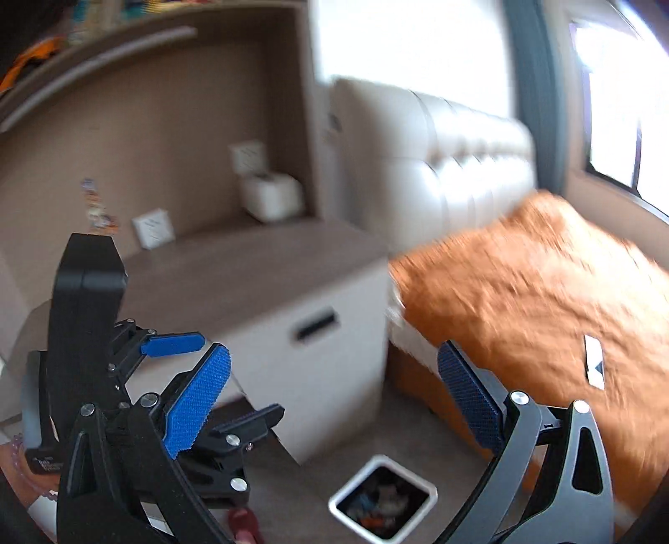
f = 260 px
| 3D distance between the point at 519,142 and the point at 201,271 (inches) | 70.9 |
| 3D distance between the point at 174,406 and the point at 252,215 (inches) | 23.3 |
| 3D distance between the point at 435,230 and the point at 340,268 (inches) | 22.0 |
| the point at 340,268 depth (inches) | 15.5 |
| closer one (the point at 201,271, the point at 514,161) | point at 201,271 |
